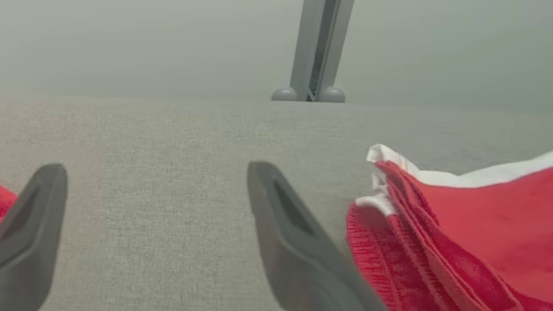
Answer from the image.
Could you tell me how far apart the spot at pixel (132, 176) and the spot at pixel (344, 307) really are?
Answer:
Around 10.9 inches
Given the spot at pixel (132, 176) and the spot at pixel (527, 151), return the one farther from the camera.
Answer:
The spot at pixel (527, 151)
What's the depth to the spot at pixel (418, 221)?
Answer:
Around 9.2 inches
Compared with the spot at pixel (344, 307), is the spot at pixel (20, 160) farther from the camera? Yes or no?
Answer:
Yes
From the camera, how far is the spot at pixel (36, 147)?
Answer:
Around 13.5 inches
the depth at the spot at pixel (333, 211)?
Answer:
Around 12.5 inches
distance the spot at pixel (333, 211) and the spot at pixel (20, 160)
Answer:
Around 9.4 inches
